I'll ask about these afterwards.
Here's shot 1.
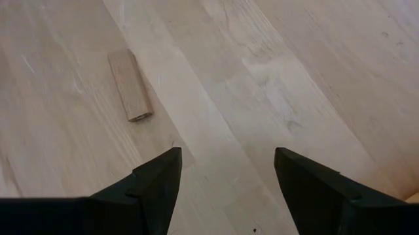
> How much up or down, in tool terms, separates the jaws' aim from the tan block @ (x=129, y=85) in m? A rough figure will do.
0.01 metres up
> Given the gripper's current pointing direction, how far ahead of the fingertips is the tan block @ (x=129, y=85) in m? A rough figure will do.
0.12 metres
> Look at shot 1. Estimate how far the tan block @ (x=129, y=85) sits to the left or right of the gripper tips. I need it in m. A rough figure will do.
0.09 metres to the left
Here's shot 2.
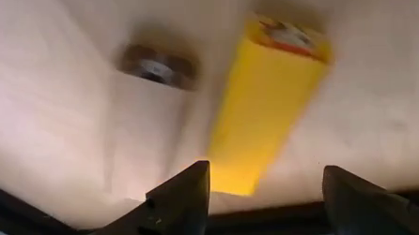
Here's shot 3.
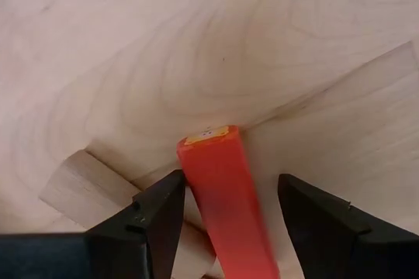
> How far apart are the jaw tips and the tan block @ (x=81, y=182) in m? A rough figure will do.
0.06 metres
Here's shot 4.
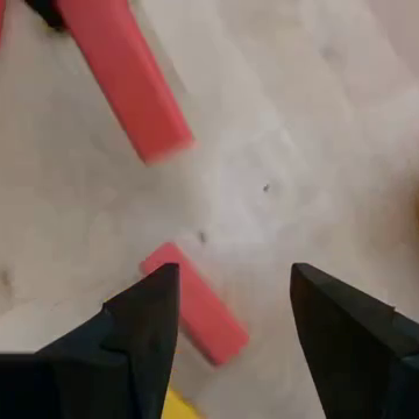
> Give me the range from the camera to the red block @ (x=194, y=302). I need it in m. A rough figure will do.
0.21 metres
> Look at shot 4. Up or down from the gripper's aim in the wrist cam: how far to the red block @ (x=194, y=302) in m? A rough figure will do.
0.07 metres down
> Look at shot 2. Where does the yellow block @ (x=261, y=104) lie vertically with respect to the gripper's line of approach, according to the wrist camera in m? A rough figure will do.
0.03 metres up
